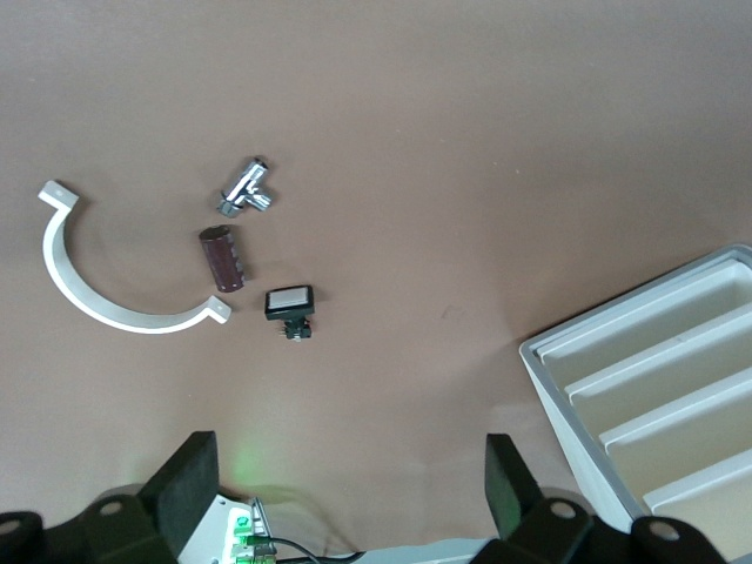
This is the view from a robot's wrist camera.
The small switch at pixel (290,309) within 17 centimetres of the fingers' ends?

no

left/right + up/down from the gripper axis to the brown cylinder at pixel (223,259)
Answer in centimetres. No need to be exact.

You'd move 14 centimetres left and 6 centimetres up.

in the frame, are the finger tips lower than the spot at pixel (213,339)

Yes.

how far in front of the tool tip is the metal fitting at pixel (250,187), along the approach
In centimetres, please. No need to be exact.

Roughly 26 centimetres ahead of the tips.

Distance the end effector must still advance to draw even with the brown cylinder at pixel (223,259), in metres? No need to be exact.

0.28 metres in the pointing direction.

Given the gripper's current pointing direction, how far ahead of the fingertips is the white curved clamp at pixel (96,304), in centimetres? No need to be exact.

Something like 30 centimetres.

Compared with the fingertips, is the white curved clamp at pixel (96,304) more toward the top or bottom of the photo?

The white curved clamp at pixel (96,304) is nearer the top of the photo than the fingertips.

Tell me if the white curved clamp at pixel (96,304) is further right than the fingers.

no

